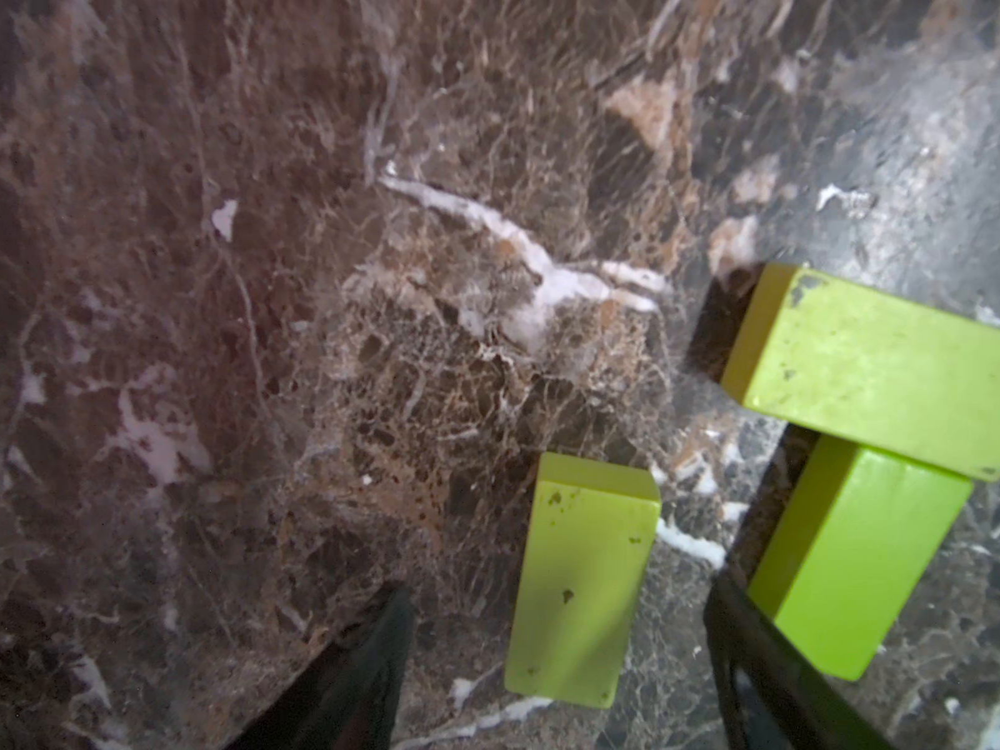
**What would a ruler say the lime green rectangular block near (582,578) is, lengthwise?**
6.2 centimeters

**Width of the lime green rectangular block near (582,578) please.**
3.0 centimeters

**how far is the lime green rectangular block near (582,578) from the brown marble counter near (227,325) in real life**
10.9 centimeters

